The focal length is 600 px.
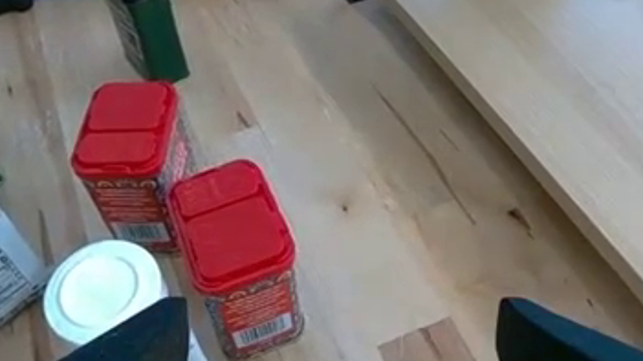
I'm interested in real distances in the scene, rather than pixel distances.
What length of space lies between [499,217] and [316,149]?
12.4cm

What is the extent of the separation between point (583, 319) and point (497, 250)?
2.28 inches

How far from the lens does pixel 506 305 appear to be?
0.10m

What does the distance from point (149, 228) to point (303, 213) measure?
0.310 feet

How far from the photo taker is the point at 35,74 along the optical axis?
459 millimetres

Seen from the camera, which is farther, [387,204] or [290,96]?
[290,96]

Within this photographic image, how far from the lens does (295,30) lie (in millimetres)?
480

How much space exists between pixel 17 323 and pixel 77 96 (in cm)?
18.7

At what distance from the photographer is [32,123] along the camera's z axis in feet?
1.39

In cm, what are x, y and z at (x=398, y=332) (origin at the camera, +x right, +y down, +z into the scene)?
(4.1, 8.1, 31.4)

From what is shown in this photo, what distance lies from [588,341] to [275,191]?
300 millimetres

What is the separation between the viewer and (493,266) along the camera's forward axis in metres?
0.34

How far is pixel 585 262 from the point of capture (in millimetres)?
338

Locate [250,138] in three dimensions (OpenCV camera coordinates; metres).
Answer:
(-0.049, -0.028, 0.408)

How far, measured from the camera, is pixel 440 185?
0.38 meters

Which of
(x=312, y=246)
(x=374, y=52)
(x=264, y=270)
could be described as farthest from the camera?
(x=374, y=52)

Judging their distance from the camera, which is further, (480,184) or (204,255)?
(480,184)

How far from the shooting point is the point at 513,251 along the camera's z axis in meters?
0.34

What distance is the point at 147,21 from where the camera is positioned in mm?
393

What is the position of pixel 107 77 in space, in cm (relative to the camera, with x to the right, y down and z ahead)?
(-16.5, -7.8, 45.3)

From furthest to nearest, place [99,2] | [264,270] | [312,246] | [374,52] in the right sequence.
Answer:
[99,2] → [374,52] → [312,246] → [264,270]

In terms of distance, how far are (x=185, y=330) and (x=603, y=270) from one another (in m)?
0.30

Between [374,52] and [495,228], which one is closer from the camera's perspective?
[495,228]
